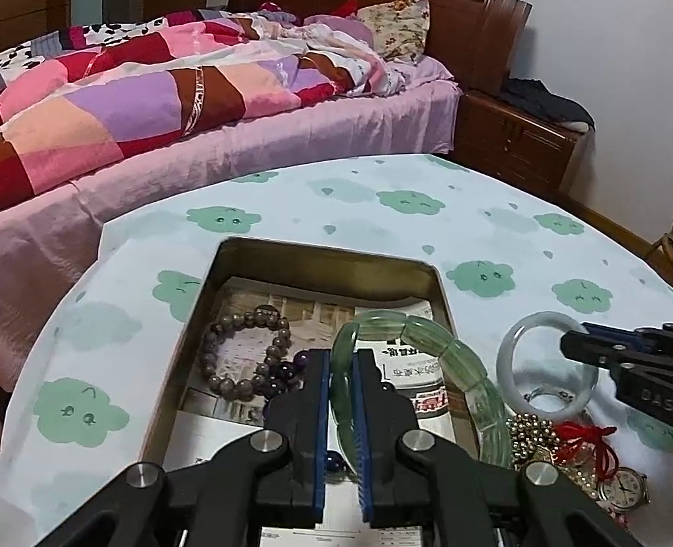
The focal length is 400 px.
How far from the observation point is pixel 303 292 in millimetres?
291

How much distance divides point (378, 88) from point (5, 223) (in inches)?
46.22

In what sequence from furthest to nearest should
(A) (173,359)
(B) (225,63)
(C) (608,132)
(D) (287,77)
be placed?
1. (C) (608,132)
2. (D) (287,77)
3. (B) (225,63)
4. (A) (173,359)

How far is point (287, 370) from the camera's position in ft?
0.740

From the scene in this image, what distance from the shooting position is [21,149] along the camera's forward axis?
1.859 ft

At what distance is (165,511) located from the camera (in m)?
0.062

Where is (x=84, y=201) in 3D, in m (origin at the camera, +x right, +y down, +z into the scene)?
(-0.474, -0.130, 0.641)

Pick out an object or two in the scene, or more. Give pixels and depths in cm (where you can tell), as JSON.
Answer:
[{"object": "open pink tin", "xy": [325, 264], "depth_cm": 27.4}, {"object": "grey bead bracelet", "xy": [243, 353]}, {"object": "red knotted cord", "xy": [590, 438]}, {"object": "small watch", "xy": [623, 487], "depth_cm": 17.3}, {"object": "green segmented bracelet", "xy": [436, 350]}, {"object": "bed", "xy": [135, 107], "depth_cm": 72.7}]

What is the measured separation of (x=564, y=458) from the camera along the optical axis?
0.186m

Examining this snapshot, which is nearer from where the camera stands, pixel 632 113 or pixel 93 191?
pixel 93 191

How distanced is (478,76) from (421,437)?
5.945 feet

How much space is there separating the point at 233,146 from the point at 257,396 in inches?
30.53

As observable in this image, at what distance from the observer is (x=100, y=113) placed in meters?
0.674

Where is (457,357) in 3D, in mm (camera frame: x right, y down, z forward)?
(39, 27, 125)

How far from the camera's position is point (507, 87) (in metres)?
1.530

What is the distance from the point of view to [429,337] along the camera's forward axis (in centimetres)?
12.9

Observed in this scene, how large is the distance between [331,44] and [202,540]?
1542 mm

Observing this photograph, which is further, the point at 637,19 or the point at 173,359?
the point at 637,19
